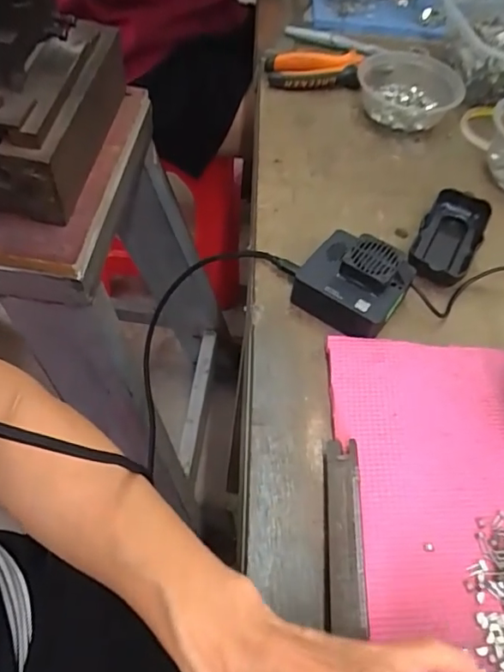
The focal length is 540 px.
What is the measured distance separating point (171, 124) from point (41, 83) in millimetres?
494

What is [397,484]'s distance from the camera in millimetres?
357

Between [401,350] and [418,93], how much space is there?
36.6 cm

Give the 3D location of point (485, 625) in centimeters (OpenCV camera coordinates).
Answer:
(13.5, 16.7, 31.0)

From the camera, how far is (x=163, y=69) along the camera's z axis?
2.844 feet

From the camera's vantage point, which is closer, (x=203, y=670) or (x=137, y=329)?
(x=203, y=670)

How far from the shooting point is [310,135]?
1.930 feet

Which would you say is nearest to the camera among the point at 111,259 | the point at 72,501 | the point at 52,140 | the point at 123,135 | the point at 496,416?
the point at 72,501

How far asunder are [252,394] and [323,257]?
0.428ft

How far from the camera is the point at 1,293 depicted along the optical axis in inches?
21.67

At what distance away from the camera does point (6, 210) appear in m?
0.511

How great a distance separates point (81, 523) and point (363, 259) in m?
0.275

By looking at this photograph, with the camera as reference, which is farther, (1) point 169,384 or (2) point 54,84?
(1) point 169,384

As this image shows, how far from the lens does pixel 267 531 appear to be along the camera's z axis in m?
0.343

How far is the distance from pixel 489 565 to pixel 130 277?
3.376 ft

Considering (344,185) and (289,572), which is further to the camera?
(344,185)

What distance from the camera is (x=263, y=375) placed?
414 mm

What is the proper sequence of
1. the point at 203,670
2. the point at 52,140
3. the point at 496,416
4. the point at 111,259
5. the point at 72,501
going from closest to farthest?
the point at 203,670 → the point at 72,501 → the point at 496,416 → the point at 52,140 → the point at 111,259

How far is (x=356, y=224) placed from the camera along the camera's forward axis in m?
0.512

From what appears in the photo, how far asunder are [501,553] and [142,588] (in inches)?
8.64

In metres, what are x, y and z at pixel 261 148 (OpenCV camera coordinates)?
(0.011, -0.200, 0.573)

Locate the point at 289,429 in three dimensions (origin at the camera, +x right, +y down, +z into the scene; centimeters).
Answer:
(2.7, 6.7, 38.4)

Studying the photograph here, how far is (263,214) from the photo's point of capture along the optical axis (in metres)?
0.495
